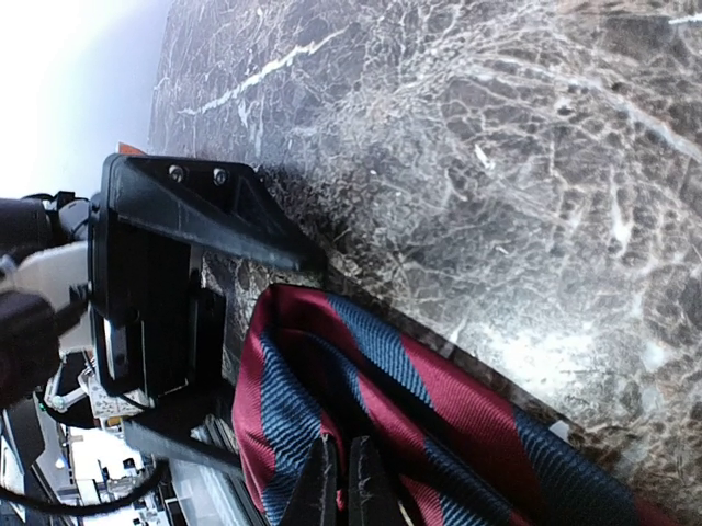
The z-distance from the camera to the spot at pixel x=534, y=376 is 6.3 centimetres.
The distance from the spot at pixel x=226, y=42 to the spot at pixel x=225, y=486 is 31.9 centimetres.
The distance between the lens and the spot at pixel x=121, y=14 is 44.7 centimetres.
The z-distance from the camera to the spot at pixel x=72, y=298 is 13.8 centimetres.
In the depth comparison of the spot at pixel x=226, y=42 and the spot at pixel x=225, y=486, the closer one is the spot at pixel x=226, y=42.
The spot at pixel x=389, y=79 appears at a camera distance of 9.1 centimetres.
